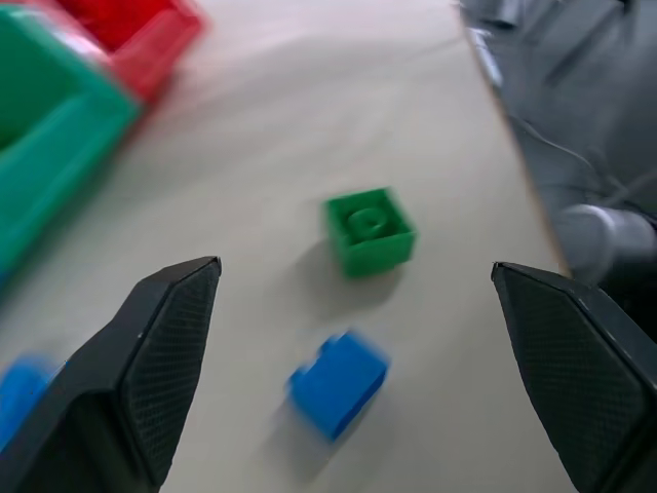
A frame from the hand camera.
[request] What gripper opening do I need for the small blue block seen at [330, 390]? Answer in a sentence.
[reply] A gripper closing on the small blue block seen at [330, 390] needs an opening of about 22 mm.
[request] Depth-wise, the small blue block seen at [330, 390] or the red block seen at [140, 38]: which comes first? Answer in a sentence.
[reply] For the small blue block seen at [330, 390] versus the red block seen at [140, 38], closer to the camera is the small blue block.
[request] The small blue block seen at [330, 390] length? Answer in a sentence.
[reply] The longest measurement of the small blue block seen at [330, 390] is around 32 mm.
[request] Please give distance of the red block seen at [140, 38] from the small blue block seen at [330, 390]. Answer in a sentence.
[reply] The direct distance between the red block seen at [140, 38] and the small blue block seen at [330, 390] works out to 253 mm.
